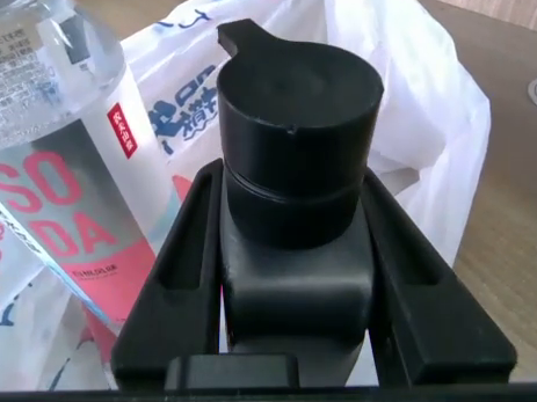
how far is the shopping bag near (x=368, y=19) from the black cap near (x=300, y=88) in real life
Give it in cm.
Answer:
17.4 centimeters
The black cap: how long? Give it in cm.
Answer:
4.5 centimeters
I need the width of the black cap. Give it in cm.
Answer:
2.9 centimeters
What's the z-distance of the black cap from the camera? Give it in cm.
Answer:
7.2 centimeters
